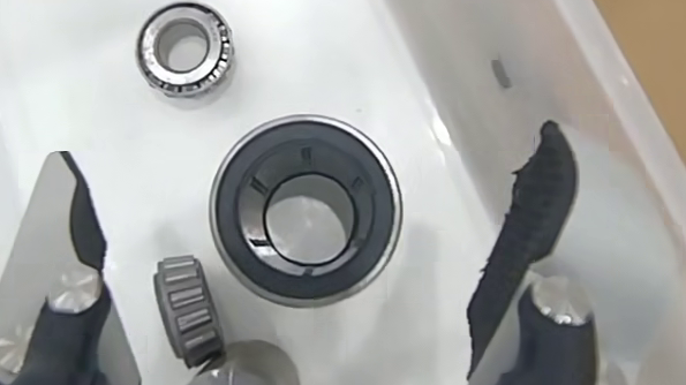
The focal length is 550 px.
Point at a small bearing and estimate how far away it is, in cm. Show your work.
Location: (182, 31)
Endpoints: (136, 50), (233, 50)
Apparent size = 233 - 136 = 97 px
True size ~ 3.7 cm
Depth = focal length * true size / apparent size = 550 * 3.7 / 97 = 21.0 cm
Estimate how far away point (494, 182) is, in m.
0.203
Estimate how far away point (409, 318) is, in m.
0.204
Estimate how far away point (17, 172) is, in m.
0.222
